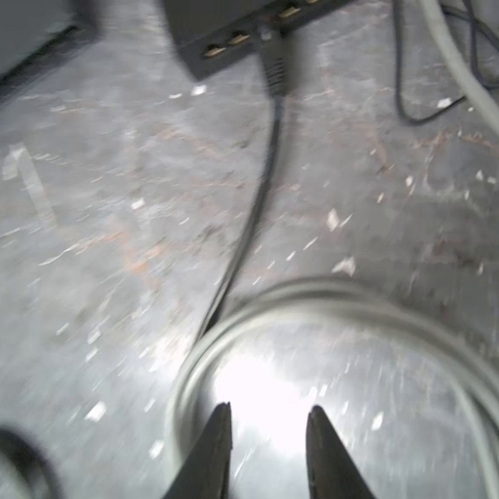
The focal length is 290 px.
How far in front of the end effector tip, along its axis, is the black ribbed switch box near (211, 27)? 11.0 centimeters
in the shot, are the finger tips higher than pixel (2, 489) yes
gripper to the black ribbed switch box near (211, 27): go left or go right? left
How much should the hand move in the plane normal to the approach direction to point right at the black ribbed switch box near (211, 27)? 2.6 centimeters to the left / 11.8 centimeters up
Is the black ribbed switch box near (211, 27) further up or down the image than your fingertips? up
